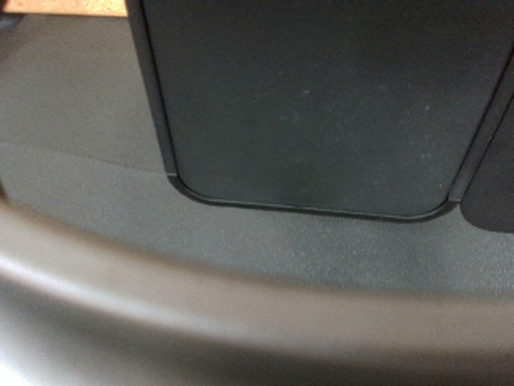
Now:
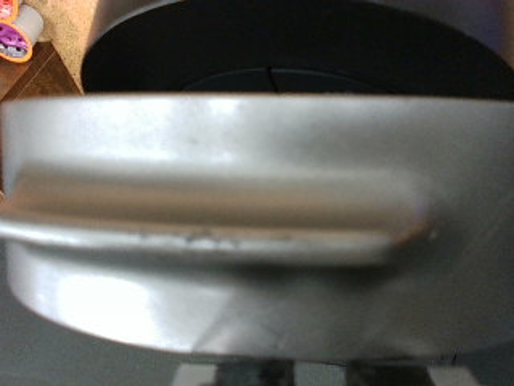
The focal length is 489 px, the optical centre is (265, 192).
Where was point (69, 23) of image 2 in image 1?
out of view
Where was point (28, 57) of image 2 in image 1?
out of view
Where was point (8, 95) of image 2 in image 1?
out of view
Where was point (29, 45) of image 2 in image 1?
out of view
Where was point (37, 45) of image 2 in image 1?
out of view
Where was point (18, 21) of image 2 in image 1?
out of view
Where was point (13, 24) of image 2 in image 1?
out of view
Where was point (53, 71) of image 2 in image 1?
out of view
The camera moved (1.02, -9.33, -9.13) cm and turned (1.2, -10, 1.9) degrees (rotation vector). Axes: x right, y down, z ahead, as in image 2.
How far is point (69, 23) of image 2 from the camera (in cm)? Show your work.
In image 1: out of view, so can't triangulate
Depth by eye: about 52.7 cm
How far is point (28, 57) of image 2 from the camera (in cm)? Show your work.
In image 1: out of view, so can't triangulate
Depth by eye: about 52.0 cm
